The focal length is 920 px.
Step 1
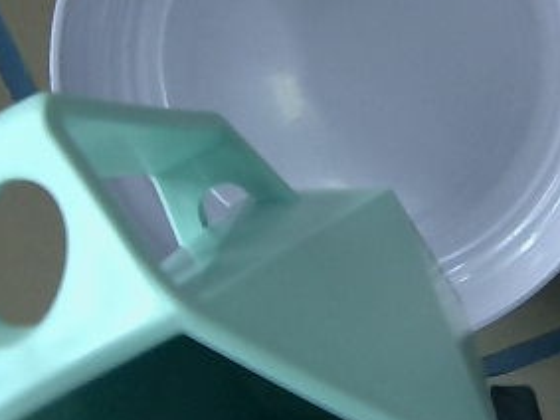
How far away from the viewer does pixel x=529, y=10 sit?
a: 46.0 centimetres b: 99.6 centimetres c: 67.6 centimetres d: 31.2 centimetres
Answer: d: 31.2 centimetres
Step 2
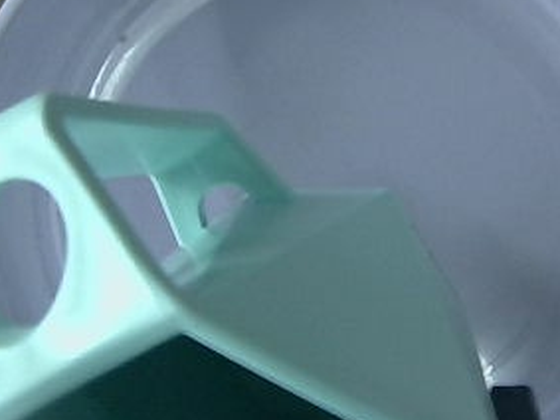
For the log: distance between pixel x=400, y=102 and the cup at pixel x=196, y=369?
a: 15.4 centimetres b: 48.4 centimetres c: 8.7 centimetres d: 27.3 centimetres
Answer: c: 8.7 centimetres
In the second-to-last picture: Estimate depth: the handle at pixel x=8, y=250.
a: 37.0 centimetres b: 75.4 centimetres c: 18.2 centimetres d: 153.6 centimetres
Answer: a: 37.0 centimetres
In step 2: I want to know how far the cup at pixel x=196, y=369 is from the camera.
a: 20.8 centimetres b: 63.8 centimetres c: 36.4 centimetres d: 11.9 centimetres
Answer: a: 20.8 centimetres
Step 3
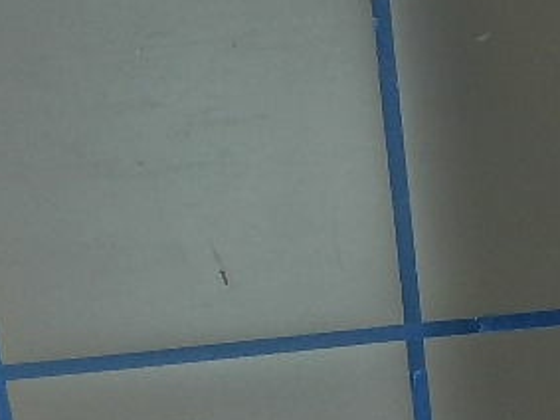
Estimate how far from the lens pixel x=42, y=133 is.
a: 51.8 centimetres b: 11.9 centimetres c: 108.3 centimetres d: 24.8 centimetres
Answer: a: 51.8 centimetres
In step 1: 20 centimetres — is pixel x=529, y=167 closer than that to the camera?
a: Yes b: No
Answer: b: No
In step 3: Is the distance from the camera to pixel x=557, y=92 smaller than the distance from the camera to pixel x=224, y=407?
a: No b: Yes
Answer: b: Yes
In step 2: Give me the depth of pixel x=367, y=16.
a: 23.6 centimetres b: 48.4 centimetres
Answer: a: 23.6 centimetres
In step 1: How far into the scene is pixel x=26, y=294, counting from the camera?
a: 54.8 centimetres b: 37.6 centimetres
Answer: b: 37.6 centimetres
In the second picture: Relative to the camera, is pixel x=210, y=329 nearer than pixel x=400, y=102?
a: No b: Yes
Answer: b: Yes
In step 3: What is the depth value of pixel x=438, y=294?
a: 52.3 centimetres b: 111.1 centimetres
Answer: a: 52.3 centimetres
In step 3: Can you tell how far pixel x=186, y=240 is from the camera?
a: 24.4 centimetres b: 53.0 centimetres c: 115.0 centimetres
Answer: b: 53.0 centimetres
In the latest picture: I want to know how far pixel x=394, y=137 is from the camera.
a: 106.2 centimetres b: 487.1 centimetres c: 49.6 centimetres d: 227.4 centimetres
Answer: c: 49.6 centimetres
